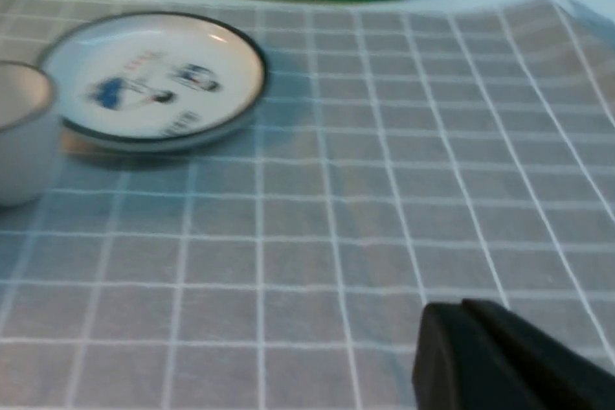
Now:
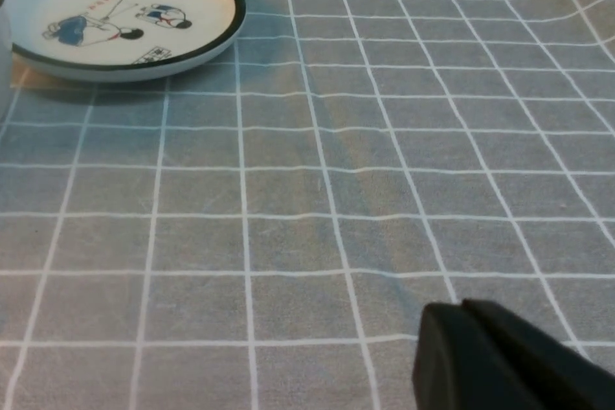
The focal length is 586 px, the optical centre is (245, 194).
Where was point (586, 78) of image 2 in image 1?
[587, 147]
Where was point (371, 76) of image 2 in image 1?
[384, 144]
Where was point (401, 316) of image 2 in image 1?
[395, 389]
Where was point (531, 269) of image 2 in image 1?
hidden
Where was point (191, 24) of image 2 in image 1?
[220, 87]
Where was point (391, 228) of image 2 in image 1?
[392, 303]
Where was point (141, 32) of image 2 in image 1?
[173, 95]
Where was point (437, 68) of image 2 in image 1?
[447, 136]
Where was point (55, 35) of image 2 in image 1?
[95, 97]
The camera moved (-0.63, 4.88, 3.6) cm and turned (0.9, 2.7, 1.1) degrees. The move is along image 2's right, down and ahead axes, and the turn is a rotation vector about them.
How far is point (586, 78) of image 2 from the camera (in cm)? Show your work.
Same point in image 1: (587, 147)
Lens distortion: small
Without the rotation = (587, 147) rotated by (-0.9, -2.7, -1.1) degrees = (550, 151)
Disparity in y = 151 - 78 = 73 px
Pixels from centre = 151 - 194 = -43 px
Depth = (focal length × move down - pixels from centre × move ahead) / disparity = (586 × 4.88 - (-43) × 3.6) / 73 = (2859.68 - (-154.8)) / 73 = 3014.48 / 73 = 41.3 cm
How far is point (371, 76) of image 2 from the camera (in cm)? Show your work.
Same point in image 1: (384, 144)
Lens distortion: small
Without the rotation = (384, 144) rotated by (-0.9, -2.7, -1.1) degrees = (354, 151)
Disparity in y = 151 - 76 = 75 px
Pixels from centre = 151 - 194 = -43 px
Depth = (focal length × move down - pixels from centre × move ahead) / disparity = (586 × 4.88 - (-43) × 3.6) / 75 = (2859.68 - (-154.8)) / 75 = 3014.48 / 75 = 40.2 cm
